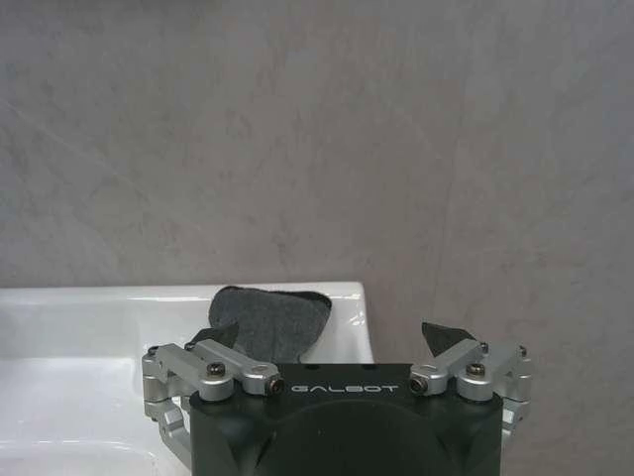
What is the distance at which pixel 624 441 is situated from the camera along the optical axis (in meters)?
0.529

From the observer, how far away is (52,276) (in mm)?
382

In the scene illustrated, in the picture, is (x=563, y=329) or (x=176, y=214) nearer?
(x=176, y=214)

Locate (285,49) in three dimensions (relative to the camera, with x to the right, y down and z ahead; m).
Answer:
(-0.020, -0.154, 0.310)

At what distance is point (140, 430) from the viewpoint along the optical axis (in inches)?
12.71

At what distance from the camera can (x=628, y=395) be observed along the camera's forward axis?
0.493 metres

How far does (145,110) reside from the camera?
1.061 feet

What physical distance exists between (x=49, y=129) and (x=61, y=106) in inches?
0.94

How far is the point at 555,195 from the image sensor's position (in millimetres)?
376

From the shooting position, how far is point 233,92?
32.2cm

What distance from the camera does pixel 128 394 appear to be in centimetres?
35.5

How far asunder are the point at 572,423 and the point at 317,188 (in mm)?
477

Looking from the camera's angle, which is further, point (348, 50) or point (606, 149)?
point (606, 149)

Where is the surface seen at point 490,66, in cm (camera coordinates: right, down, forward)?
(15.3, -14.7, 32.4)

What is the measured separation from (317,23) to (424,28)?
87mm

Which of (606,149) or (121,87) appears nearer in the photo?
(121,87)

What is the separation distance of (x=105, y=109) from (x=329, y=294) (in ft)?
0.852
